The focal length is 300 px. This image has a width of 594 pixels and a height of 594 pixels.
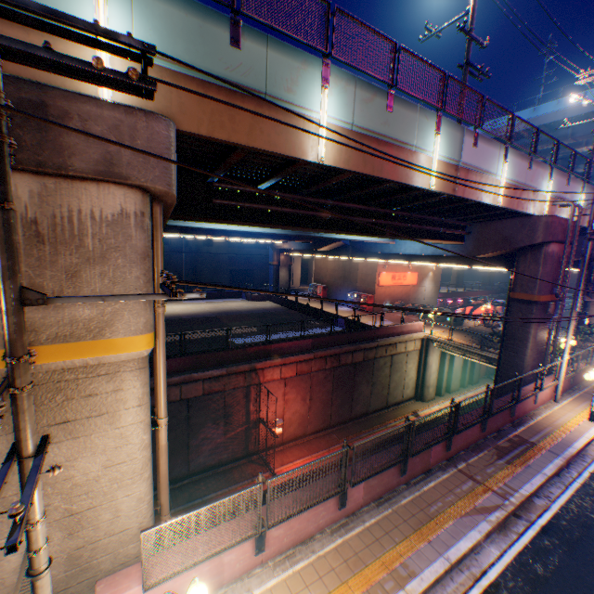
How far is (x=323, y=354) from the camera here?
20250 millimetres

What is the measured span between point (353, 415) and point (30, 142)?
923 inches

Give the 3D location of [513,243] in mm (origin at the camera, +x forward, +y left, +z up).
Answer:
(16359, -11937, 2940)

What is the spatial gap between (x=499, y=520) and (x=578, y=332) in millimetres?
26325

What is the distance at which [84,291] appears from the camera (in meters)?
5.29

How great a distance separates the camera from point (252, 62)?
6.89 meters

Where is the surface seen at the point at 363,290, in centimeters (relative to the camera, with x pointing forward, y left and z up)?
(3541, -791, 72)

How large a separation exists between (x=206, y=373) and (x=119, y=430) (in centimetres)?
1026

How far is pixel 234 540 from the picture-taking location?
5.89 meters

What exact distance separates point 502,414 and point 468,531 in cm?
622

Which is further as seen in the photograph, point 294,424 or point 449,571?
point 294,424

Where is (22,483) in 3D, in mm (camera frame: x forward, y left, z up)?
(3844, 3549, -2408)

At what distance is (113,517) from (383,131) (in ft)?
39.9

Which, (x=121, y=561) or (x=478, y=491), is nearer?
(x=121, y=561)

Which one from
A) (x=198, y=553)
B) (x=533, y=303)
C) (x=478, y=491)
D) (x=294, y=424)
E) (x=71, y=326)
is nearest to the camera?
(x=71, y=326)

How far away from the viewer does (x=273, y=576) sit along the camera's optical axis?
6.34 metres

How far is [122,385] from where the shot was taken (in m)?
5.89

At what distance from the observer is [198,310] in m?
31.2

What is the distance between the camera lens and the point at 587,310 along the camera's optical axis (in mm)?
24781

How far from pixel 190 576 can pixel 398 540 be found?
15.9ft

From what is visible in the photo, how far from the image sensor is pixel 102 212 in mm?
5238

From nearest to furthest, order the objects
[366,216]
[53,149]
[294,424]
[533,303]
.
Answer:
[53,149]
[366,216]
[533,303]
[294,424]
